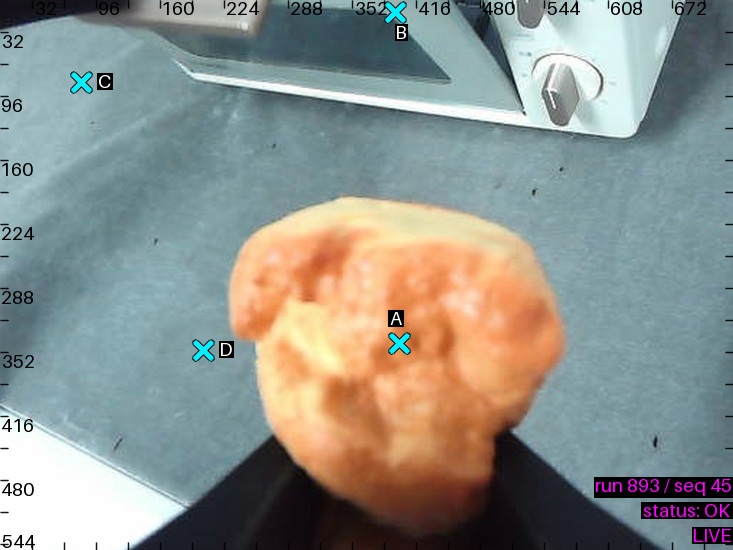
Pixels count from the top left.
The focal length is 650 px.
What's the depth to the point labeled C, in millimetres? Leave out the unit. 664
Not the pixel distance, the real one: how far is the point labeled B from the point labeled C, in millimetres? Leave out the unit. 458
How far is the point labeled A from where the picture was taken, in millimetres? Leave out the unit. 85
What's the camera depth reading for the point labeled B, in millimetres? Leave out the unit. 325
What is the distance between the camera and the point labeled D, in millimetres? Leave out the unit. 470
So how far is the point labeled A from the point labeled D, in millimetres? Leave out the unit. 406
